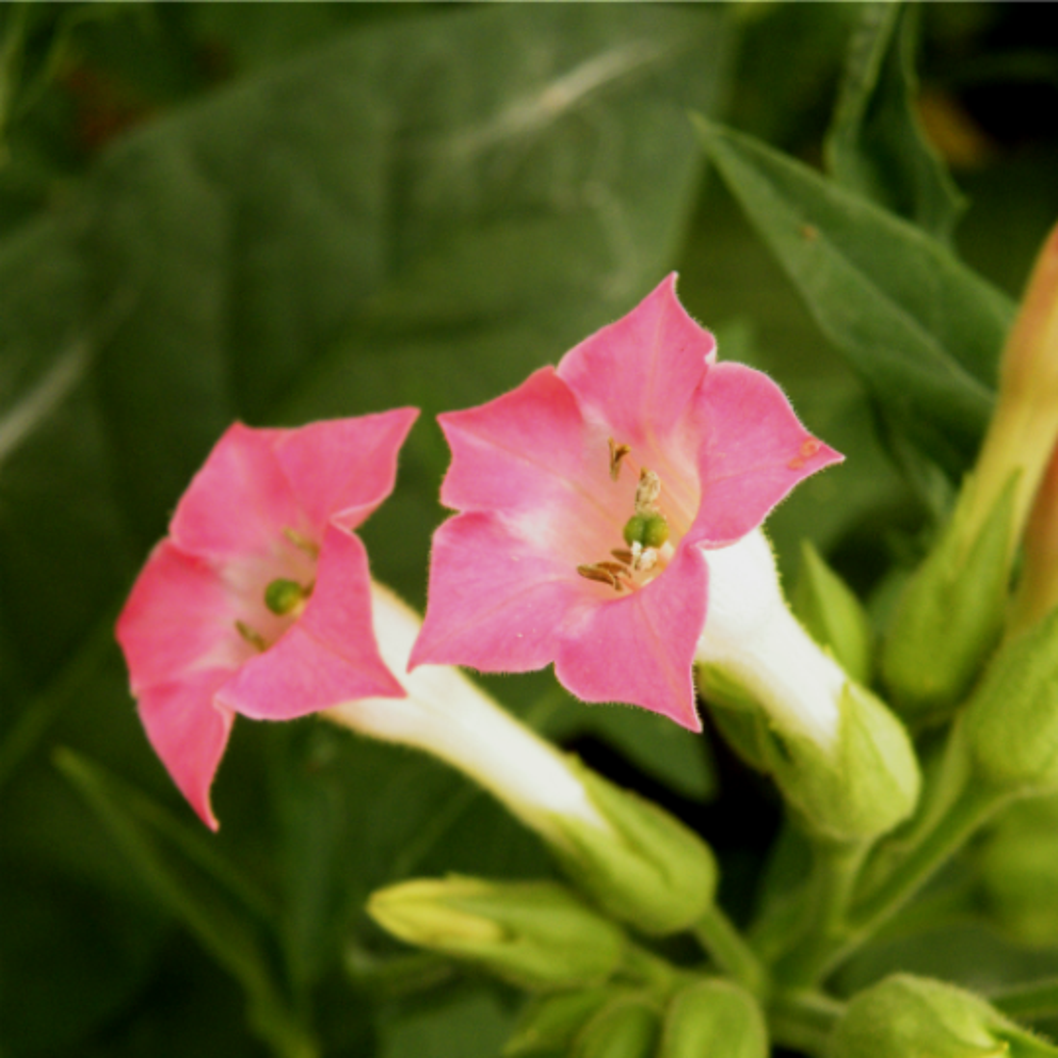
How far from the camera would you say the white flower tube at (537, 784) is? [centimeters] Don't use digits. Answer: sixteen centimetres
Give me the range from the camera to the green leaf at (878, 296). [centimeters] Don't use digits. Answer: sixteen centimetres
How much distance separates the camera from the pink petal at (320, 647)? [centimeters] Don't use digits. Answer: fourteen centimetres
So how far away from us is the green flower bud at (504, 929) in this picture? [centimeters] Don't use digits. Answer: sixteen centimetres
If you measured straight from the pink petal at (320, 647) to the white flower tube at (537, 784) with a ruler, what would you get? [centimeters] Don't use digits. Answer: three centimetres
